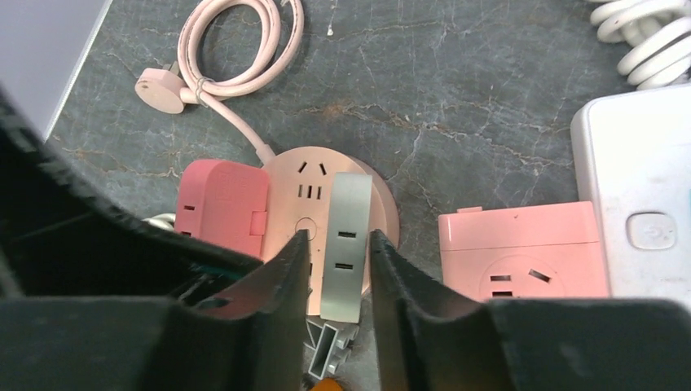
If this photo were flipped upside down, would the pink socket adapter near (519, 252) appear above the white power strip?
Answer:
yes
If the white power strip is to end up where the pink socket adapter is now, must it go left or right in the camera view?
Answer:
left
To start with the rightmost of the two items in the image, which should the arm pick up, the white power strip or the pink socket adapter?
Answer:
the white power strip
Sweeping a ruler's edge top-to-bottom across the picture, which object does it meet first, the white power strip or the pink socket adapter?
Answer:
the white power strip
